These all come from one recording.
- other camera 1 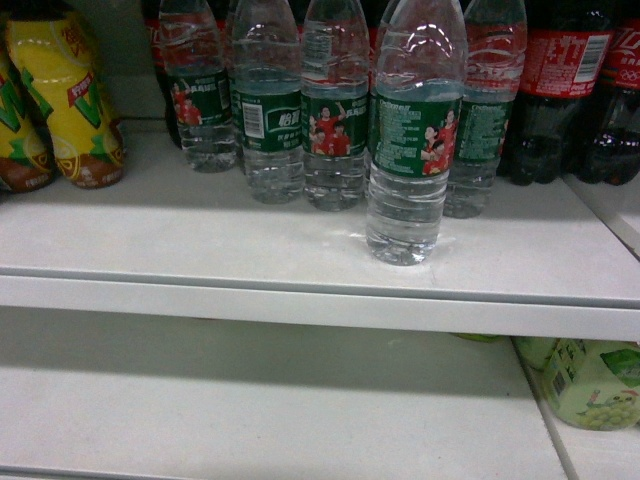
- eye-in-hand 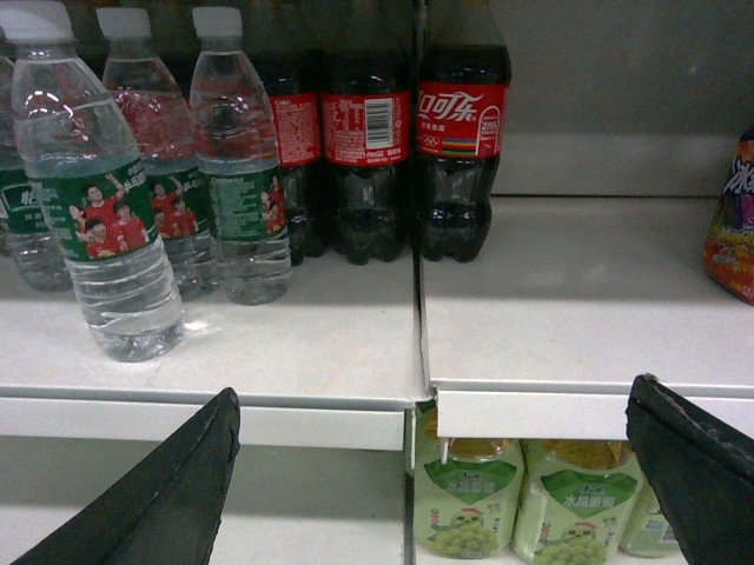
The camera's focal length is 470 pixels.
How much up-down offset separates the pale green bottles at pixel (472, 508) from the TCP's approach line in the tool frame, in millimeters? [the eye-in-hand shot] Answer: In the gripper's frame, the pale green bottles at pixel (472, 508) sits relative to its pointing line, up or down, at 310 mm down.
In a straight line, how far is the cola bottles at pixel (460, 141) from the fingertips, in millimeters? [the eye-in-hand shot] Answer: Straight-line range from the fingertips to the cola bottles at pixel (460, 141): 333 mm.
